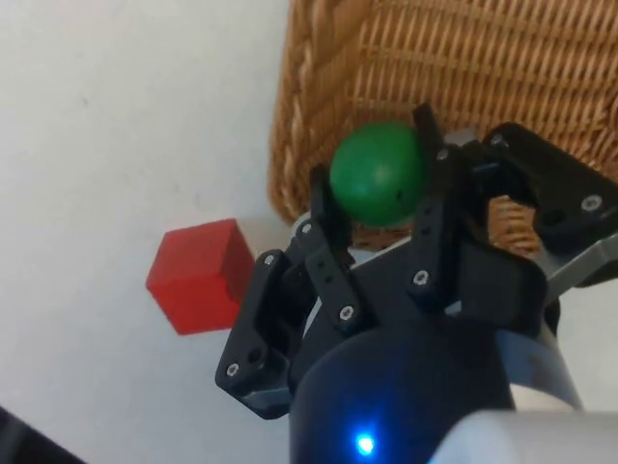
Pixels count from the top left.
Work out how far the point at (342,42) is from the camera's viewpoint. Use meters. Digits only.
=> 0.260
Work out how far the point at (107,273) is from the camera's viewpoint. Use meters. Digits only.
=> 0.414
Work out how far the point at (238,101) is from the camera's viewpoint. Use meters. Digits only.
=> 0.321
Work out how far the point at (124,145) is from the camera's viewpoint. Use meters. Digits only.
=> 0.345
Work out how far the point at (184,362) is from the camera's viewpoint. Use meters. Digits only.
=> 0.474
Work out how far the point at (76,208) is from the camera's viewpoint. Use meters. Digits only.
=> 0.379
